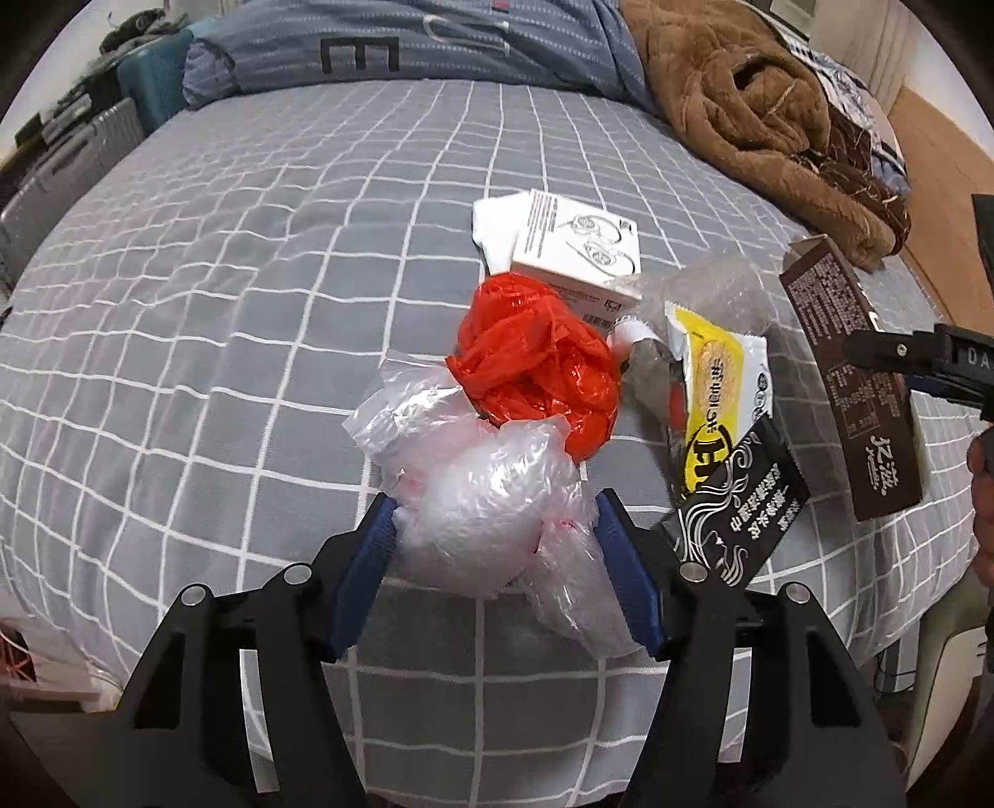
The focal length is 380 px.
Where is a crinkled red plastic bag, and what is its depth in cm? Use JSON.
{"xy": [538, 373], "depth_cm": 14.7}
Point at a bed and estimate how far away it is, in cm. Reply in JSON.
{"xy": [249, 261], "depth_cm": 21.0}
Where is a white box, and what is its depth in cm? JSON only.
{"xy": [578, 255], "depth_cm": 18.6}
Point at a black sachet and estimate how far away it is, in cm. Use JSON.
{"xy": [746, 504], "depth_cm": 15.2}
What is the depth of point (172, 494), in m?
0.130
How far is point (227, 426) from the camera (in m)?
0.151
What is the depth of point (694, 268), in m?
0.198
